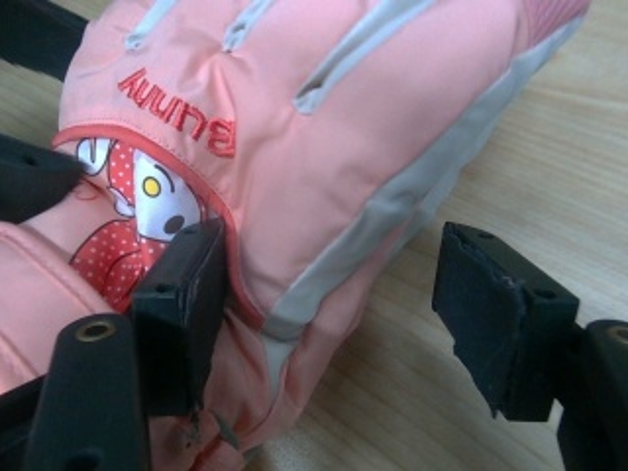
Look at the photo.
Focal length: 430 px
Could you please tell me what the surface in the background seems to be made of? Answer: It seems to be made of light-coloured wood or a wood-look laminate.
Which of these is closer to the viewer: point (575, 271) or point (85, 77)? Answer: point (85, 77)
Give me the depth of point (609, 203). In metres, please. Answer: 0.15
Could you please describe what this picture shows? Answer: A padded pink glove with grey trim and a cartoon character on it lies on a light wood-grain surface, with black gripper fingers around it.
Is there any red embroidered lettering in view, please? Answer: Yes, there is.
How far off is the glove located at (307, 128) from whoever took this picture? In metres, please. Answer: 0.10
